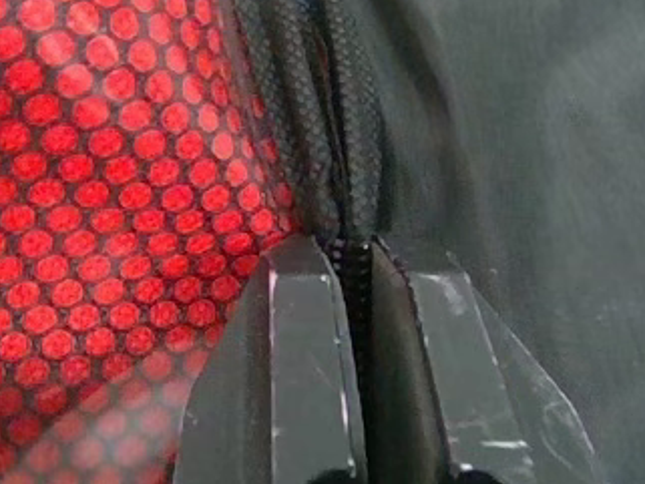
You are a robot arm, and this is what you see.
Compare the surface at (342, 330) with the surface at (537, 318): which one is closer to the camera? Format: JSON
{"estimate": "surface at (342, 330)"}
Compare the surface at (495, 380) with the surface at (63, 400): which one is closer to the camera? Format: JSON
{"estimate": "surface at (495, 380)"}
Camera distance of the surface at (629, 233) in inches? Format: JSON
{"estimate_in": 4.6}
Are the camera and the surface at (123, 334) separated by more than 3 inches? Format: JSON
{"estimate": true}
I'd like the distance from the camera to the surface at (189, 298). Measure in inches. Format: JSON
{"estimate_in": 4.0}
